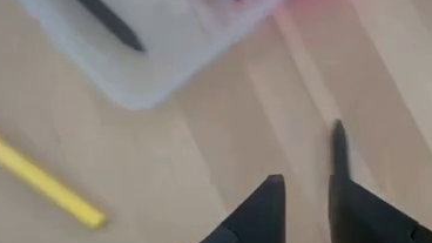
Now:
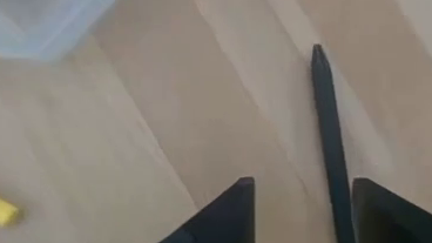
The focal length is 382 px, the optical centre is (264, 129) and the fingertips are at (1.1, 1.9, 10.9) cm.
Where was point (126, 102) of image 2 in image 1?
[191, 145]
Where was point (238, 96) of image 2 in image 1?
[275, 151]
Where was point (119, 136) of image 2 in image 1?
[183, 169]
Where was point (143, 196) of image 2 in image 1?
[195, 216]
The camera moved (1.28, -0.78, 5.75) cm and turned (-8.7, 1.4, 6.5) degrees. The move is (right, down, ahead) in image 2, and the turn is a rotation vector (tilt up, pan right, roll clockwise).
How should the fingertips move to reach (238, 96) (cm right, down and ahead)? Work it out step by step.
In image 1: (275, 151)
Lens distortion: small
Corrected for the turn = (275, 151) rotated by (8.7, -1.4, -6.5) degrees = (265, 92)
Shift in x = 265 - 238 = 27 px
Pixels from centre = 265 - 264 = 1 px
Depth = (focal length * move right - pixels from centre * move ahead) / shift = (382 * 1.28 - 1 * 5.75) / 27 = (488.96 - 5.75) / 27 = 483.21 / 27 = 17.9 cm
Right of the camera = (x - centre x) * depth / focal length = (238 - 264) * 17.9 / 382 = -1.2 cm
Down from the camera = (y - centre y) * depth / focal length = (96 - 129) * 17.9 / 382 = -1.5 cm
From the fingertips = (right, down, depth) - fingertips = (-1.2, -1.5, 17.9) - (1.1, 1.9, 10.9) = (-2.3, -3.4, 7.0) cm
Between the fingers? no
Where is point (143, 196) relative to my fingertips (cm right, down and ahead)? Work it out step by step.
In image 1: (195, 216)
Lens distortion: small
Corrected for the turn = (195, 216) rotated by (8.7, -1.4, -6.5) degrees = (194, 165)
Shift in x = 194 - 143 = 51 px
Pixels from centre = 194 - 264 = -70 px
Depth = (focal length * move right - pixels from centre * move ahead) / shift = (382 * 1.28 - (-70) * 5.75) / 51 = (488.96 - (-402.5)) / 51 = 891.46 / 51 = 17.5 cm
Right of the camera = (x - centre x) * depth / focal length = (143 - 264) * 17.5 / 382 = -5.5 cm
Down from the camera = (y - centre y) * depth / focal length = (196 - 129) * 17.5 / 382 = 3.1 cm
From the fingertips = (right, down, depth) - fingertips = (-5.5, 3.1, 17.5) - (1.1, 1.9, 10.9) = (-6.6, 1.2, 6.6) cm
Between the fingers? no
